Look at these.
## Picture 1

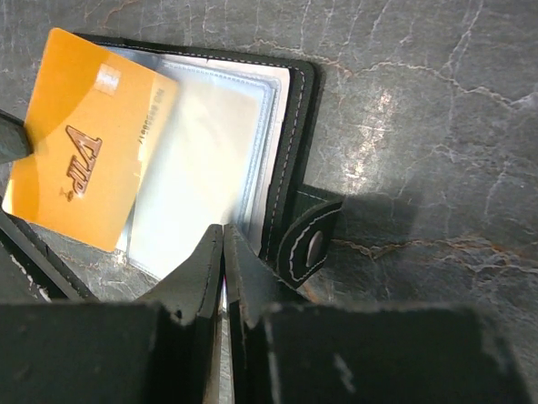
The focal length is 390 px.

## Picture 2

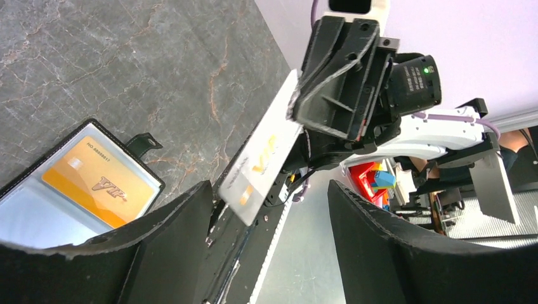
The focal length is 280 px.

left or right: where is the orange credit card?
Left.
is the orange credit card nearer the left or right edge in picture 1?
Left.
